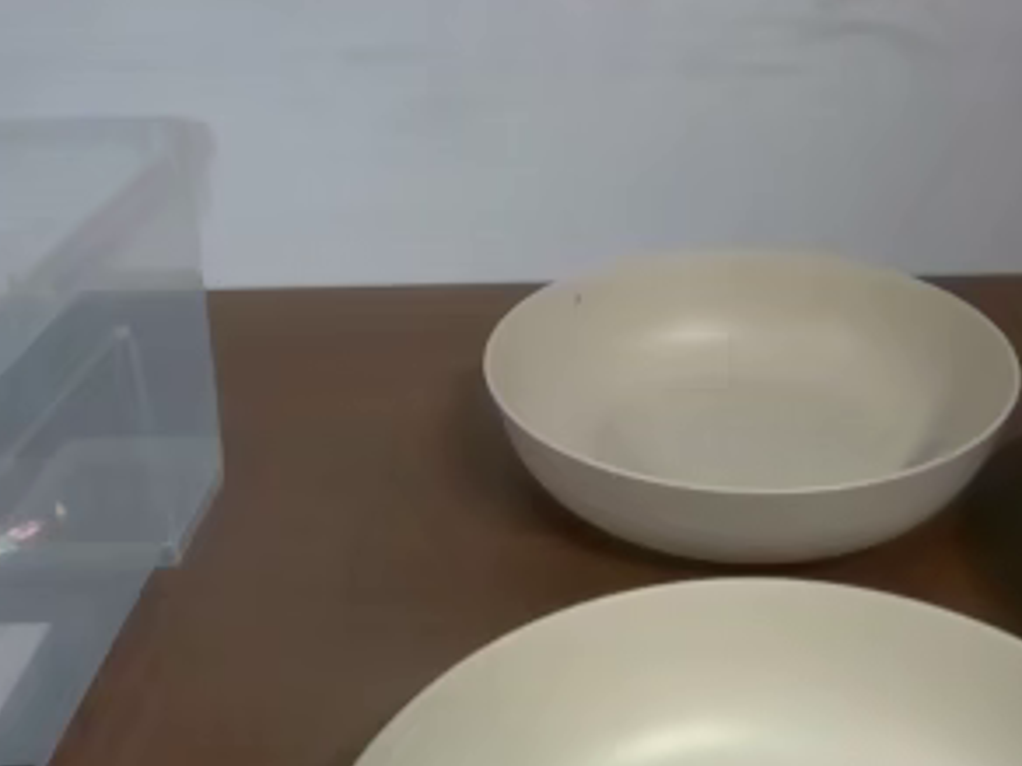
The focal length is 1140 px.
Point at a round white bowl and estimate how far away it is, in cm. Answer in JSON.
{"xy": [750, 400], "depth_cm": 49.7}
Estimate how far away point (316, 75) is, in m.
0.570
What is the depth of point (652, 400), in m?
0.497
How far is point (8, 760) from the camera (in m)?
0.322
